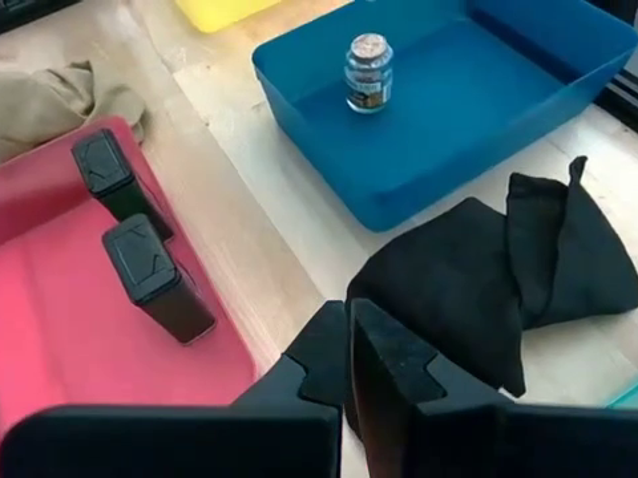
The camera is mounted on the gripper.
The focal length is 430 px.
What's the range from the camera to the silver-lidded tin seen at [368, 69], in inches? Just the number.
14.0

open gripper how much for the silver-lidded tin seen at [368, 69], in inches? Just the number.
1.6

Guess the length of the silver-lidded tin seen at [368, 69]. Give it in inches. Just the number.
2.6

